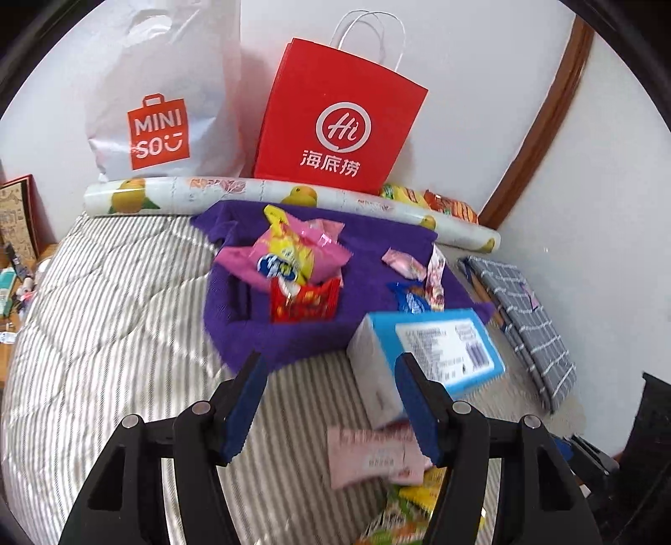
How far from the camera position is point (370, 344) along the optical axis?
0.210 meters

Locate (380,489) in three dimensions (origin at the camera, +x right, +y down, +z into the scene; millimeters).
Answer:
(40, 161, 161)

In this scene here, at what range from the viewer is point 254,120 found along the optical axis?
369 mm

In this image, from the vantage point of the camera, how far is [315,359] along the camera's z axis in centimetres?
23.6

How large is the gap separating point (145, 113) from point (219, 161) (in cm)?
13.9

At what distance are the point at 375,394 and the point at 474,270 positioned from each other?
1.172ft

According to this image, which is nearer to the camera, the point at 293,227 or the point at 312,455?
the point at 312,455

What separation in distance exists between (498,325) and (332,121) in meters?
0.433

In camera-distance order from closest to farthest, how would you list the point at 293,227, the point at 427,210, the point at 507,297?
the point at 293,227 < the point at 507,297 < the point at 427,210

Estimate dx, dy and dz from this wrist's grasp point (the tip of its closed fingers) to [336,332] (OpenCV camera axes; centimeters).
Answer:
(0.6, 0.1, 9.4)

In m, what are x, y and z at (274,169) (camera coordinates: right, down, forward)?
(-0.086, -0.189, 0.360)

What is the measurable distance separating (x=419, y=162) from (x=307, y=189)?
0.343 meters

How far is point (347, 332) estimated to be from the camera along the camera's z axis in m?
0.230

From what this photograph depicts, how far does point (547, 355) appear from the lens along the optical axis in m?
0.343

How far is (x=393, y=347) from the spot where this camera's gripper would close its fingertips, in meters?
0.084

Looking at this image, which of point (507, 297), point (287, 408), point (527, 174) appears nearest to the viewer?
point (287, 408)

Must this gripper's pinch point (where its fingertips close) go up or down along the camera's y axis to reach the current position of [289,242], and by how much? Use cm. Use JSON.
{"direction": "up", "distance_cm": 7.9}

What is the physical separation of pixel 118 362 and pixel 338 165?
39.3cm

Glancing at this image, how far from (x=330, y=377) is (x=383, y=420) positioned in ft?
0.212

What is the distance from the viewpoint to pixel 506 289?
0.428 meters

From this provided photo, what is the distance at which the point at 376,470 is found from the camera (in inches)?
6.09

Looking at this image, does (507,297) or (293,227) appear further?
(507,297)

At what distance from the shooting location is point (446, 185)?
1.954ft

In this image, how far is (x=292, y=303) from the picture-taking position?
21.7 cm

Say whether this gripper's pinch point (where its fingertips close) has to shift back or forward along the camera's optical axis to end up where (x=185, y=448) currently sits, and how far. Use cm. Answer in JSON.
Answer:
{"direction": "back", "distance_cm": 7.7}

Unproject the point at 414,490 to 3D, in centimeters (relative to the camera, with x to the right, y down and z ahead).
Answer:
(6.2, 14.6, 14.0)

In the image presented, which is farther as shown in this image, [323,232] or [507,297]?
[507,297]
